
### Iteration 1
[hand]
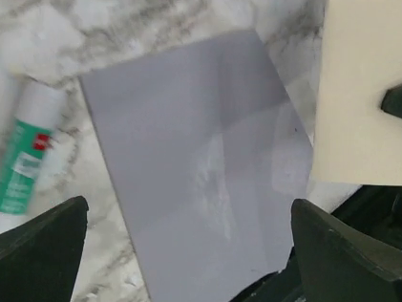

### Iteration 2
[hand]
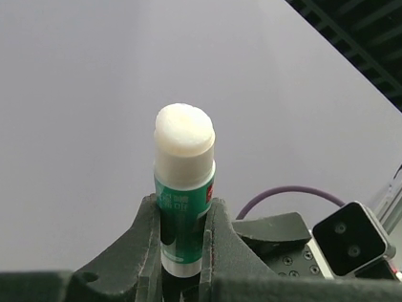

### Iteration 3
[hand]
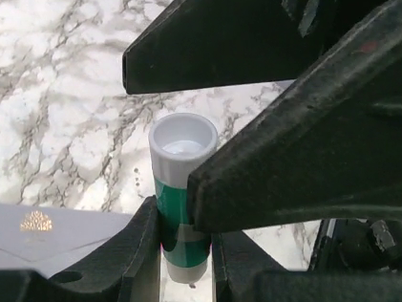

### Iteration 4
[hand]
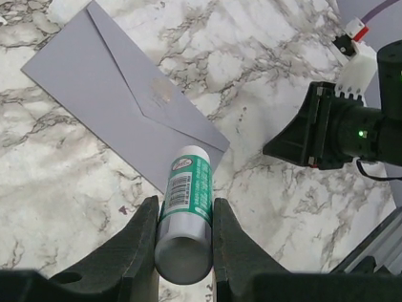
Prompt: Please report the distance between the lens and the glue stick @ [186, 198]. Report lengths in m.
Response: 0.130 m

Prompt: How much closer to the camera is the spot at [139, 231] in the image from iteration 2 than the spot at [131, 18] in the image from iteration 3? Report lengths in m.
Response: 0.536 m

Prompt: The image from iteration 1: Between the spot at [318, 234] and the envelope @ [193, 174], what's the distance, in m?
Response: 0.169 m

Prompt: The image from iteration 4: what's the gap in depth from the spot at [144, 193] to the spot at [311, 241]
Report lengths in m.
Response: 0.171 m

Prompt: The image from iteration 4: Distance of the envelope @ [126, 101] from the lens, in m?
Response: 0.382 m

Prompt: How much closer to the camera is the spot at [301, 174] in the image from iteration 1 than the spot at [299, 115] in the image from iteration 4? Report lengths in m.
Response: 0.105 m

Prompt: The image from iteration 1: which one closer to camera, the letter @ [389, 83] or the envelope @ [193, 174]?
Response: the letter

